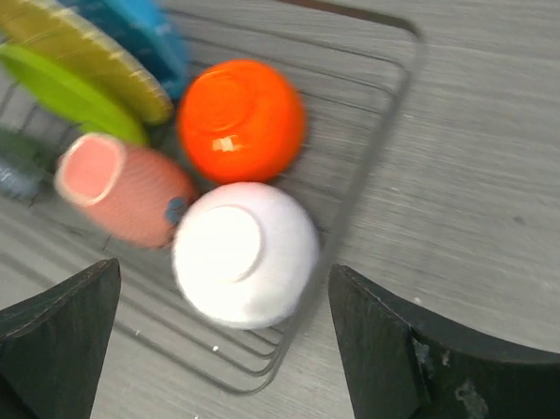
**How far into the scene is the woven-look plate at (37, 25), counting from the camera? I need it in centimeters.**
About 30 centimeters.

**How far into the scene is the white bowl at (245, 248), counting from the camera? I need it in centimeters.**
About 27 centimeters.

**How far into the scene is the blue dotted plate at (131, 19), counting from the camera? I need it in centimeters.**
About 28 centimeters.

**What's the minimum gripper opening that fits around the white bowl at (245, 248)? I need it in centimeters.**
About 10 centimeters, judging by the image.

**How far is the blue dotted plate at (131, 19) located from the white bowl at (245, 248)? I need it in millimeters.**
roughly 175 millimeters

